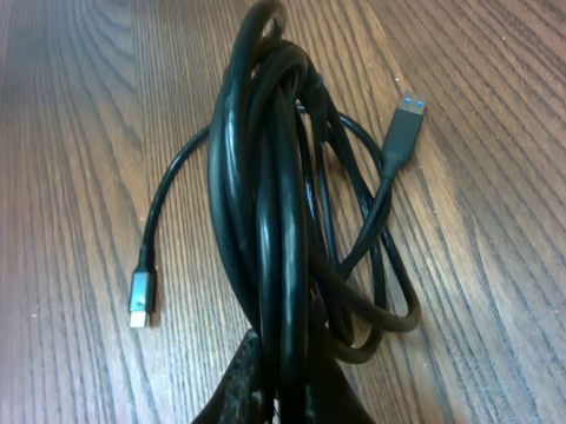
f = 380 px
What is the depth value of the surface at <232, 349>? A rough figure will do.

18 cm

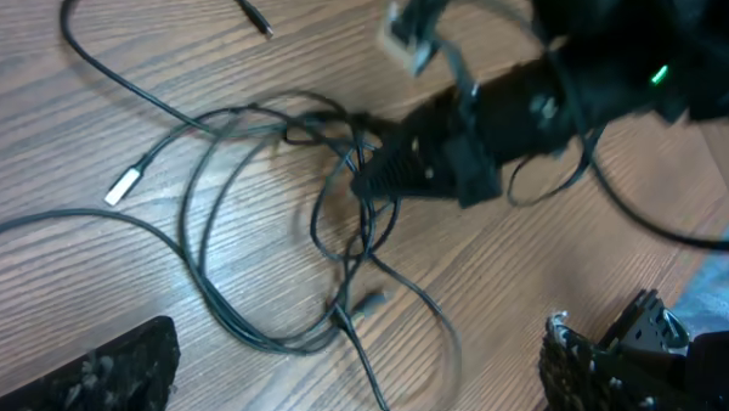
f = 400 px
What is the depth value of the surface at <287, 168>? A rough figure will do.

35 cm

